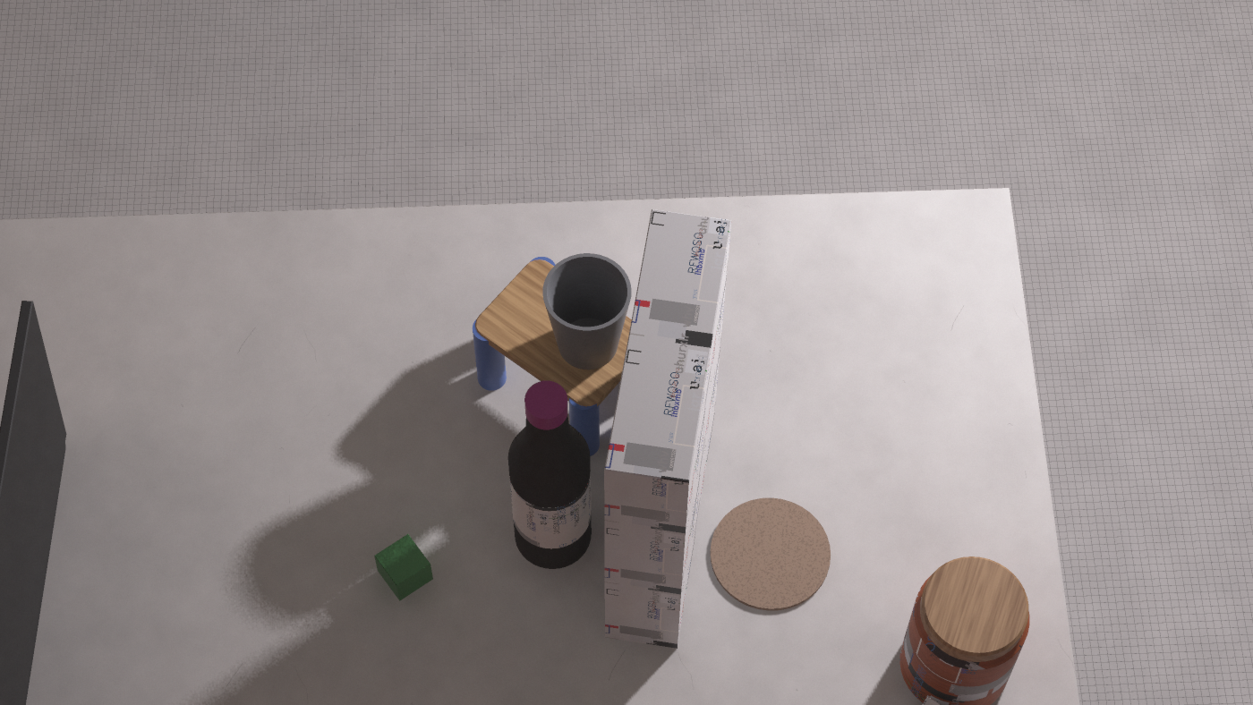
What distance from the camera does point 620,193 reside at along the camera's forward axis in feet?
9.29

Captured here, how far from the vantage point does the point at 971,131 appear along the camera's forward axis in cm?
287.6

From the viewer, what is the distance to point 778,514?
6.079ft

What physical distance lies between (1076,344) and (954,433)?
88.9 centimetres

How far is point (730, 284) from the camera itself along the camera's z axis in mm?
1955

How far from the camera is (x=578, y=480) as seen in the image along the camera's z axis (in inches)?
67.56

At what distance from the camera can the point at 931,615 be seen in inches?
66.46

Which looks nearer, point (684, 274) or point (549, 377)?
point (684, 274)

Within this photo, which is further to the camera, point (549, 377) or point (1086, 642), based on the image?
point (1086, 642)

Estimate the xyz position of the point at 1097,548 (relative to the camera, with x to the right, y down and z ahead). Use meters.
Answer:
(0.521, 0.217, 2.619)

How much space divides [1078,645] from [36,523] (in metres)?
1.24

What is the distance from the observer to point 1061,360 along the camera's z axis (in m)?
2.73

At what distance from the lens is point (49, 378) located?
1.78 meters

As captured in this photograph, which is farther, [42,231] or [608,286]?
[42,231]

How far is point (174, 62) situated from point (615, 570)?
4.727 feet

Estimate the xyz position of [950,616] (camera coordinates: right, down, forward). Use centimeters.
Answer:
(23.1, 18.9, 168.8)

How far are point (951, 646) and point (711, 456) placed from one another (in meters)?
0.29
